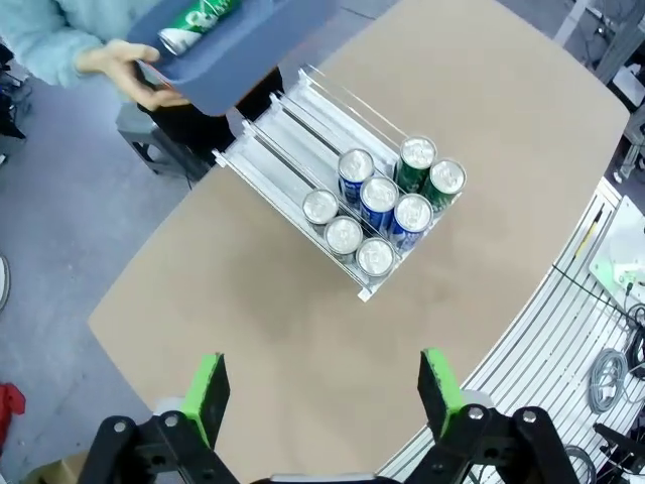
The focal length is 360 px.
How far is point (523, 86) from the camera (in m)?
0.641
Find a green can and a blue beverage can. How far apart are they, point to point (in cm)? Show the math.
Green can: at (417, 150), depth ≈ 48.7 cm
Blue beverage can: at (379, 192), depth ≈ 48.1 cm
Difference in the image plane ≈ 8.4 cm
Depth difference = 48.7 - 48.1 = 0.6 cm
Total distance = sqrt(difference in the image plane^2 + depth difference^2) = sqrt(8.4^2 + 0.6^2) = 8.4 cm
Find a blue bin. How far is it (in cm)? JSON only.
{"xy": [254, 37], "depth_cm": 38.9}
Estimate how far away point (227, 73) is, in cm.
40.3
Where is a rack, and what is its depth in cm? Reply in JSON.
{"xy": [285, 153], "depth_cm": 65.1}
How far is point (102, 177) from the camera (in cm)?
169.9
